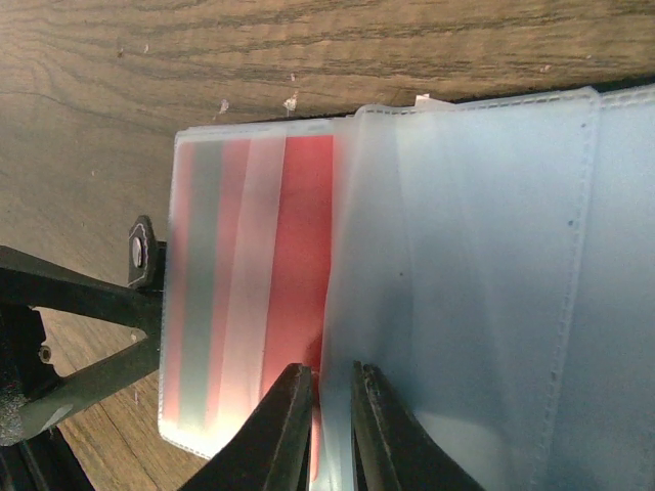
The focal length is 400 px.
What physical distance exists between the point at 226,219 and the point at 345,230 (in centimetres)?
3.9

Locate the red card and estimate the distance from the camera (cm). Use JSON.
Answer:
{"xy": [302, 226], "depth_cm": 9.9}

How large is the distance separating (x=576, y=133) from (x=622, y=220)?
16 millimetres

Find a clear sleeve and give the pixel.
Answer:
[471, 257]

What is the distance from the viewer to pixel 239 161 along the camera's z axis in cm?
11.1

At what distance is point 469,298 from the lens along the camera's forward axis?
0.077m

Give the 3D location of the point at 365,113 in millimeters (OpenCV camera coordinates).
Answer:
(9, -30, 91)

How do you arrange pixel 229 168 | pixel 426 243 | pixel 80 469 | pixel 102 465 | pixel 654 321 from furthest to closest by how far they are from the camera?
pixel 80 469 → pixel 102 465 → pixel 229 168 → pixel 426 243 → pixel 654 321

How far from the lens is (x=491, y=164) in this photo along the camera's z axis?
7.4 cm

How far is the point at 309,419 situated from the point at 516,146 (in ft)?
0.222

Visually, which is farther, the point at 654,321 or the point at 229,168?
the point at 229,168

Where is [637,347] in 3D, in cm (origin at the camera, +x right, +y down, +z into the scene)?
(4.9, 1.6, 6.2)

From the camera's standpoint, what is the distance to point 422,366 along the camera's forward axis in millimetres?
82

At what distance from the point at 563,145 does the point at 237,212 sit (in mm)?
78

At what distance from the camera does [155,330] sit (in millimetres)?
126

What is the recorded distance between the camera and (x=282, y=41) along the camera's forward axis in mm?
122

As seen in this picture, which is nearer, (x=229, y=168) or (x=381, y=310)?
(x=381, y=310)

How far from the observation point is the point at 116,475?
0.614ft

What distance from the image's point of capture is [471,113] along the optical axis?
77 mm
